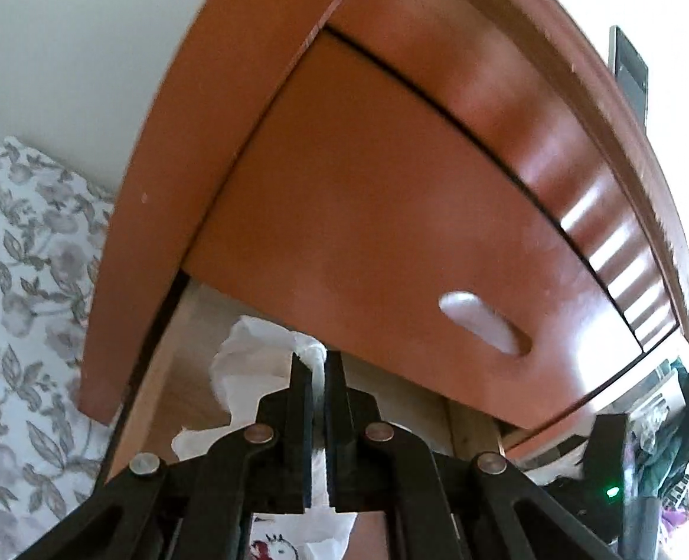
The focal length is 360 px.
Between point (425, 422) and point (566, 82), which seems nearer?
point (566, 82)

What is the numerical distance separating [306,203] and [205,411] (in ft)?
0.574

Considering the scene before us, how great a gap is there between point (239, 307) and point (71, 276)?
0.284 m

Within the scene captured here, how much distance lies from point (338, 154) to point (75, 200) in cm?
56.9

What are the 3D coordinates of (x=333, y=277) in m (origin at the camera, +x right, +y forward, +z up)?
(-0.006, 0.194, 0.001)

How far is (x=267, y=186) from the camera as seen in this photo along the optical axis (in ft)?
0.528

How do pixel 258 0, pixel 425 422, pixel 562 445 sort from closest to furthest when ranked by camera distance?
pixel 258 0, pixel 425 422, pixel 562 445

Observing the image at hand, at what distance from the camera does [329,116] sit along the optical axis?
140 millimetres

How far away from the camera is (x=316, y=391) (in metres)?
0.108

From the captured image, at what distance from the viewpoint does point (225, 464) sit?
66 mm

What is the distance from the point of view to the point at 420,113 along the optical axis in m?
0.138

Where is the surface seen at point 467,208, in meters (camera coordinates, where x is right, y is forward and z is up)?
(0.060, 0.168, 0.034)

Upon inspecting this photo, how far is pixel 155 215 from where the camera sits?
0.535ft

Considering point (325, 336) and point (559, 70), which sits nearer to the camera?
point (559, 70)

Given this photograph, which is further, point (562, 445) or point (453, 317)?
point (562, 445)

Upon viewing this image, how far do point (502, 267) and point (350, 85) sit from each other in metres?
0.126

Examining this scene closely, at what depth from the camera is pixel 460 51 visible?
0.387 feet

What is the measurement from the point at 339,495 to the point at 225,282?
5.89 inches

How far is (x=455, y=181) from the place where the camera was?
0.159 meters

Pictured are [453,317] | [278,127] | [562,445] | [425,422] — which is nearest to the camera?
[278,127]

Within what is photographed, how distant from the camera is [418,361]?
0.240 meters

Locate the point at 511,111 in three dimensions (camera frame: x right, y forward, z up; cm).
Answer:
(7.4, 13.3, 7.2)

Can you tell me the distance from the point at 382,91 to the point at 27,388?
1.403ft
